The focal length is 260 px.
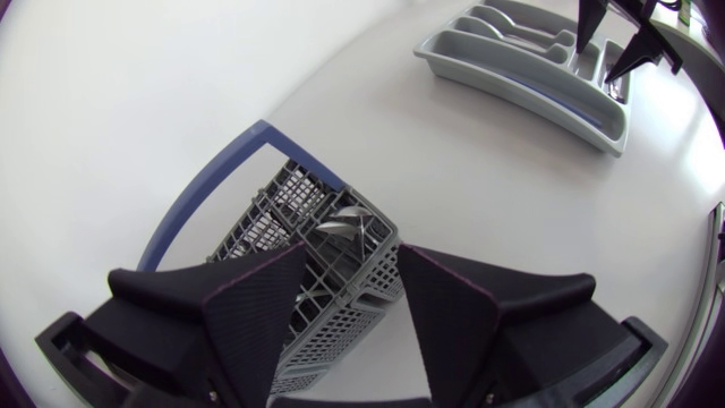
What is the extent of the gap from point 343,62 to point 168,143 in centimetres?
46.0

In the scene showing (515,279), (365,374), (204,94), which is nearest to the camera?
(515,279)

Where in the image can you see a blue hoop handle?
(206,187)

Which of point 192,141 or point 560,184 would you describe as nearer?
point 560,184

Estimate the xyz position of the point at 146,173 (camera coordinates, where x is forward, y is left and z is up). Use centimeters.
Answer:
(46.1, 48.0, 2.6)

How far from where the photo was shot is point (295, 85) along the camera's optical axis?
0.613m

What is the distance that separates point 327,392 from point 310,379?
3.9 cm

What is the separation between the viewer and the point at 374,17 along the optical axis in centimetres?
64.1

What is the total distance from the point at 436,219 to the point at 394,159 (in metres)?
0.111

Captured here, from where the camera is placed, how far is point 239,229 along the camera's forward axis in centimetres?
24.8

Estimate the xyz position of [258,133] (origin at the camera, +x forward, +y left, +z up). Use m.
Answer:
(0.145, 0.056, 0.031)

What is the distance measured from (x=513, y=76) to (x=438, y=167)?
213 mm

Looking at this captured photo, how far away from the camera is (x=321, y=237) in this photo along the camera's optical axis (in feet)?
0.636

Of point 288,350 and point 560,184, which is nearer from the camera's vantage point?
point 288,350

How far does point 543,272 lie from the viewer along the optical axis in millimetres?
197

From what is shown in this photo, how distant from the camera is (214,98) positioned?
1.642 feet

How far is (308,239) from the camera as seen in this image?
0.199m

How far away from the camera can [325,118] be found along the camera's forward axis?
0.481m
